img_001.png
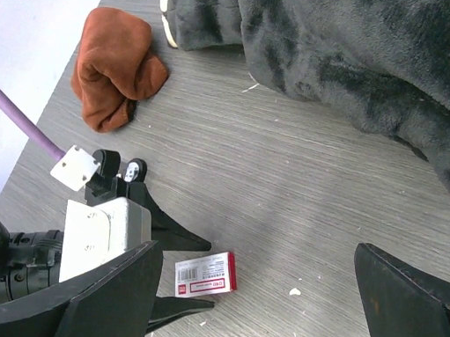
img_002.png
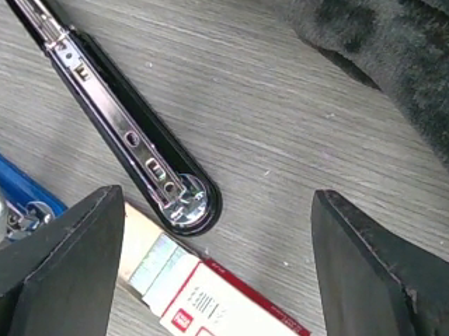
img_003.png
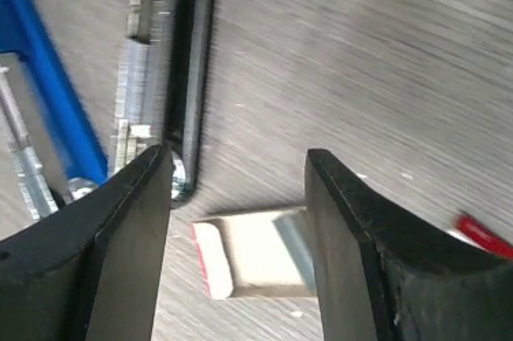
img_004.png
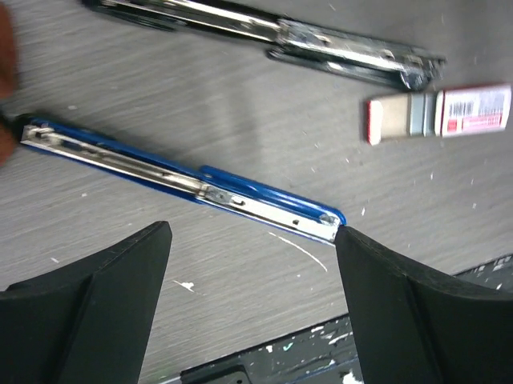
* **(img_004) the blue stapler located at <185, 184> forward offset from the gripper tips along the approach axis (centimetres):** 8.5
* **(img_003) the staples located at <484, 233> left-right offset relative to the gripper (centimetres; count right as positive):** 9.3
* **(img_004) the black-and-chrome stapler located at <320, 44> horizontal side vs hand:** right
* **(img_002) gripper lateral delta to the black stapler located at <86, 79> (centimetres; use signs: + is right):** -8.1
